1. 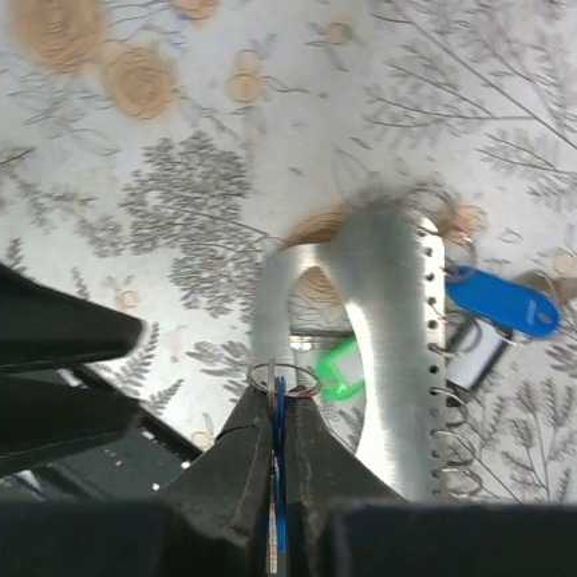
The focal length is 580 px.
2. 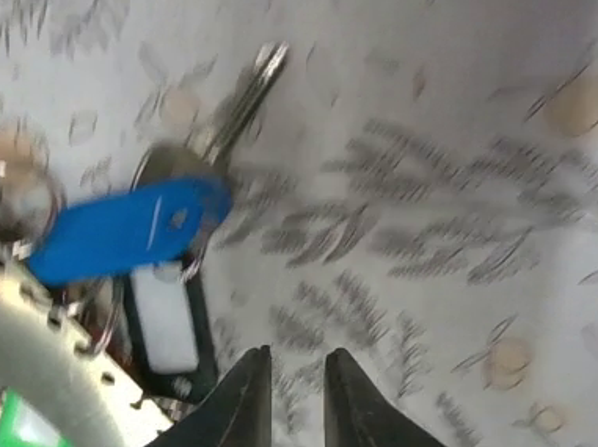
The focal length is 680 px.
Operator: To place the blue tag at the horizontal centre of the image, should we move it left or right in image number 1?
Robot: Left
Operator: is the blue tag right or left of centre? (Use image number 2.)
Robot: Left
